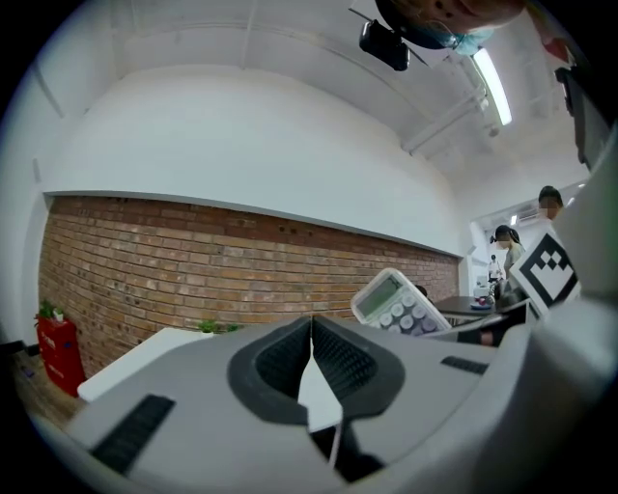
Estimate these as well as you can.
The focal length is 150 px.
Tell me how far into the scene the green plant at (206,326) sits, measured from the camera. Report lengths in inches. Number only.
21.1
